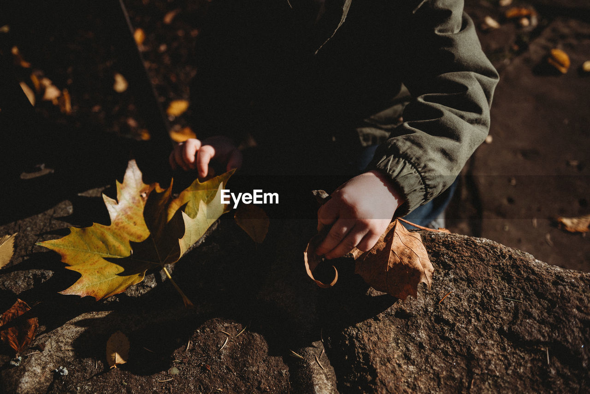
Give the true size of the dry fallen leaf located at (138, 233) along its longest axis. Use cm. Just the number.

25.2

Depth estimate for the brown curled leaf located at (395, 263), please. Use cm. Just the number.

39.1

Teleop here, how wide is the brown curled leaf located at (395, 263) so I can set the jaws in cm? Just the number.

8.8

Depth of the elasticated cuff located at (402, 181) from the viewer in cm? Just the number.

40.4

